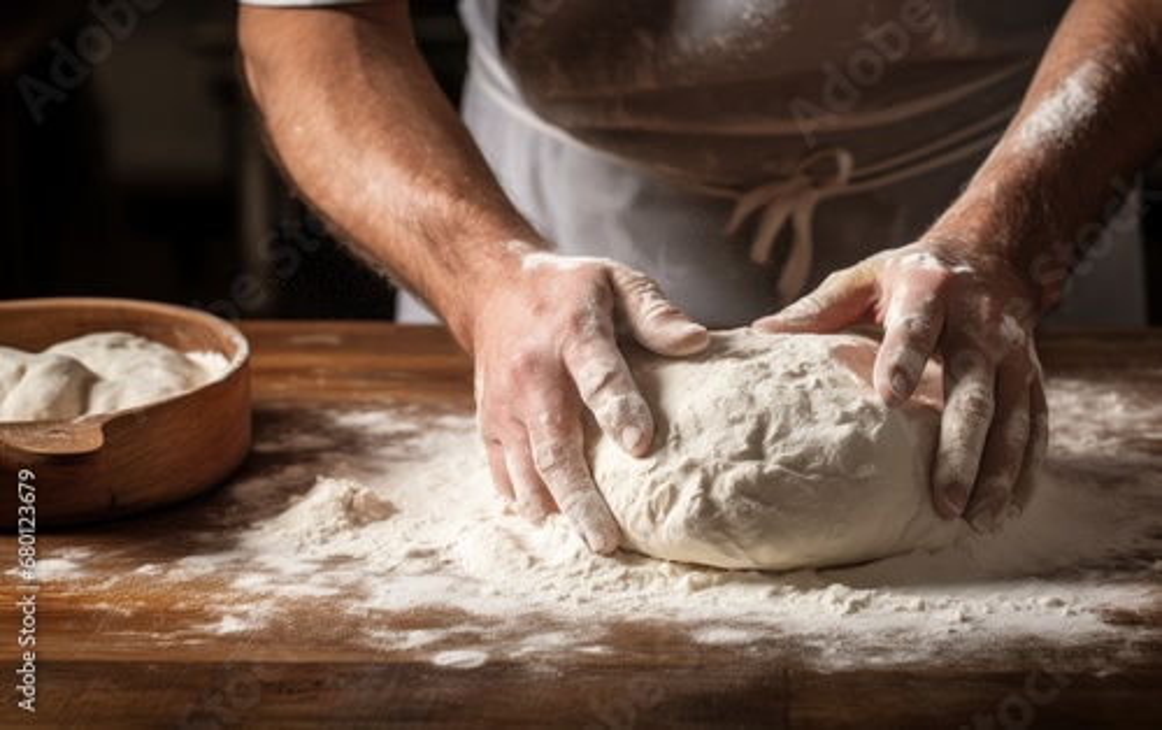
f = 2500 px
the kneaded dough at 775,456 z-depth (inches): 66.1
